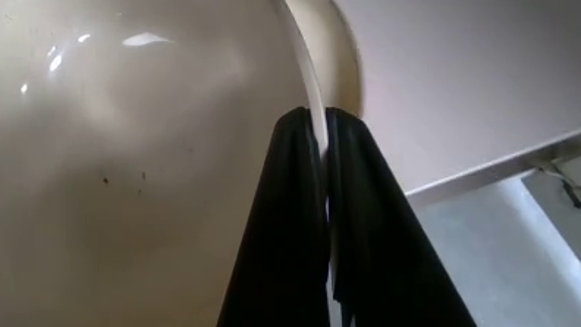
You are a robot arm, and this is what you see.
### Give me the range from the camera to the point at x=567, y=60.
8.8 in

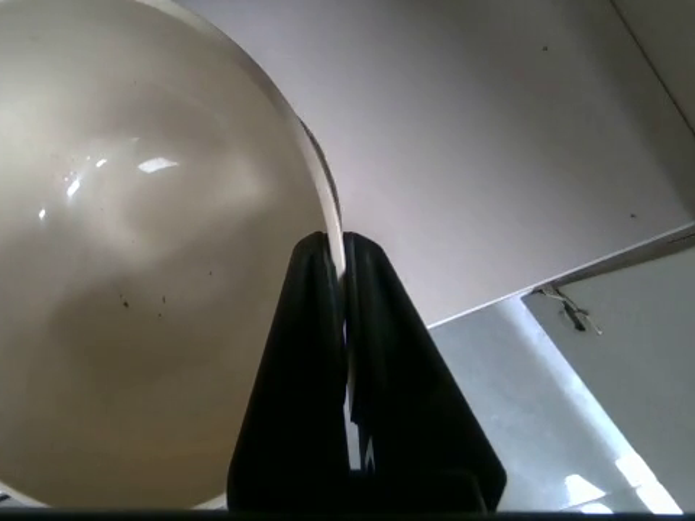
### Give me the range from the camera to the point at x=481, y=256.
8.2 in

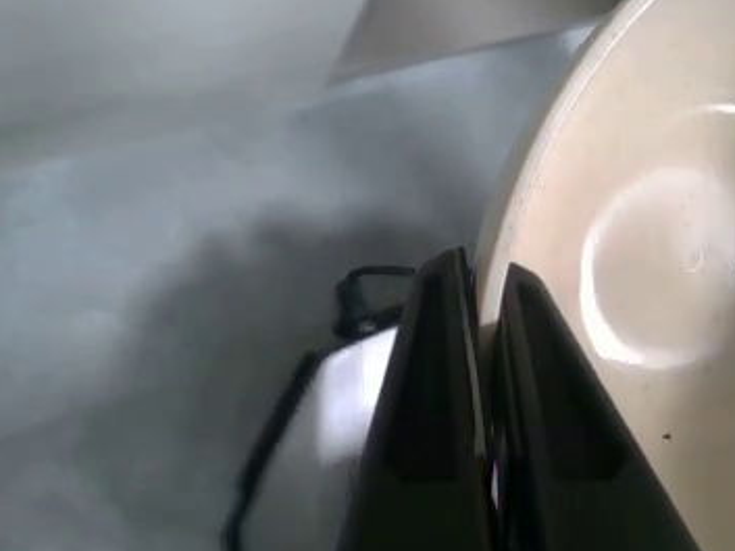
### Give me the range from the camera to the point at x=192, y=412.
27.9 in

